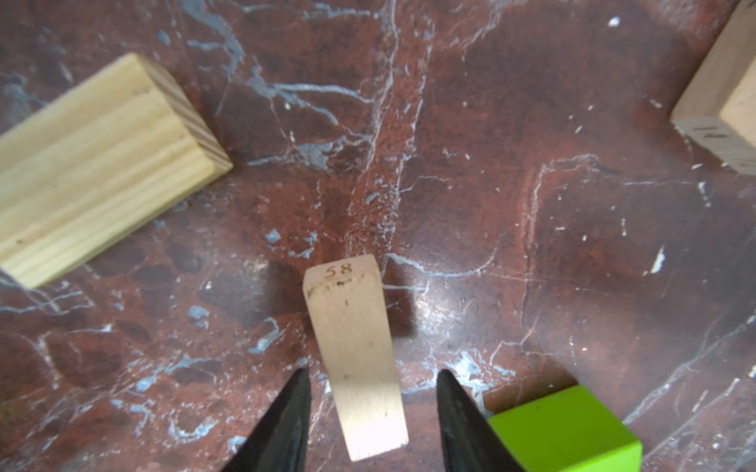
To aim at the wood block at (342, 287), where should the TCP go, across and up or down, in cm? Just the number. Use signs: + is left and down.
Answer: (1.0, -3.6)
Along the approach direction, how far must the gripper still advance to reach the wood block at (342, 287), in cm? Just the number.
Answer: 0.7
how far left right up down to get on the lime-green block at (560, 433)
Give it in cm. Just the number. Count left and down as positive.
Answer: (-8.3, 3.9)
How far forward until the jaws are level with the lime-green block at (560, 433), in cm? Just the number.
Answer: 0.6
